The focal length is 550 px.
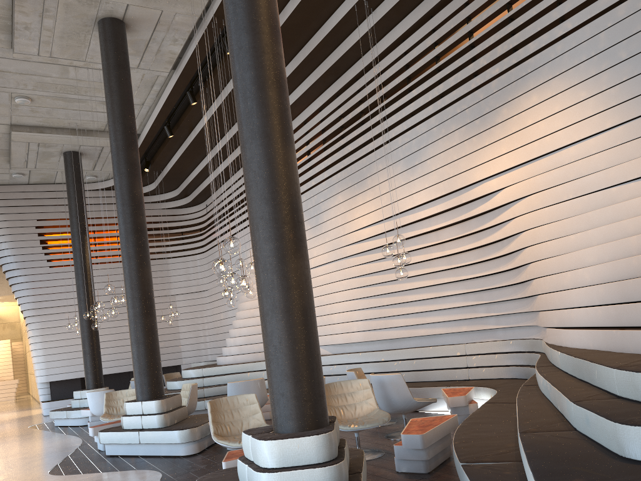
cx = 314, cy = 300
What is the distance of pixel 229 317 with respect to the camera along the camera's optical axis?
14095mm

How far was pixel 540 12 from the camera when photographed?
18.8 ft

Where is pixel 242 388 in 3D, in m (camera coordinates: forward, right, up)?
(8.06, -1.05, -1.29)

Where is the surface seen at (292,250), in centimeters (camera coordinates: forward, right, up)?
(359, -14, 33)

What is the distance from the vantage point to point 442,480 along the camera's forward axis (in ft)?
14.9

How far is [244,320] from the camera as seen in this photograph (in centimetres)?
1142

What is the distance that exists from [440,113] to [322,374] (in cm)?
471

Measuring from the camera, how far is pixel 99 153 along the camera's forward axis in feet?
41.4

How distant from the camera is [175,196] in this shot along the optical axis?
15493mm

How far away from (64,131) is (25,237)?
443 centimetres

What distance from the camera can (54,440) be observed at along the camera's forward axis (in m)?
9.76

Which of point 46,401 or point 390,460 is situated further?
point 46,401

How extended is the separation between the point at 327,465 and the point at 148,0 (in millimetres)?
6850

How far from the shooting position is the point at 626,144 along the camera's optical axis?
5.03m

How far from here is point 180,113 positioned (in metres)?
11.2

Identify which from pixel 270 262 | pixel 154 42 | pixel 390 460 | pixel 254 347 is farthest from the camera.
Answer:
pixel 254 347

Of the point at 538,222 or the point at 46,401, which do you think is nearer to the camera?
the point at 538,222

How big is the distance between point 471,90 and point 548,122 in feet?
4.09

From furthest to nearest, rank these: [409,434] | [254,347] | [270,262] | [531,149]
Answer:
[254,347] → [531,149] → [409,434] → [270,262]

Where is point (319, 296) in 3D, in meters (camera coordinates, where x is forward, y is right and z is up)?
(10.05, 0.10, 0.07)

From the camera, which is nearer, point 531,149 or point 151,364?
point 531,149

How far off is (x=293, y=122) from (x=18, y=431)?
8783mm

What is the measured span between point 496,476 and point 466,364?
4926mm
